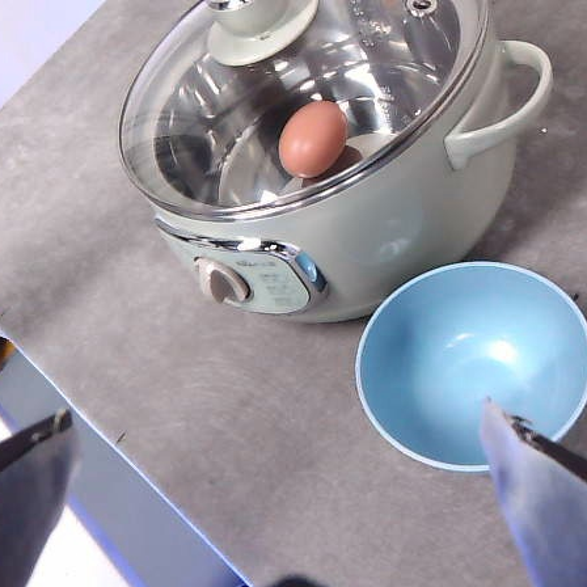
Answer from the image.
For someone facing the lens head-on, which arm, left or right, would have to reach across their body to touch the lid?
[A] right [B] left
B
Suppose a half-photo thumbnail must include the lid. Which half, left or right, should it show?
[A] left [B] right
A
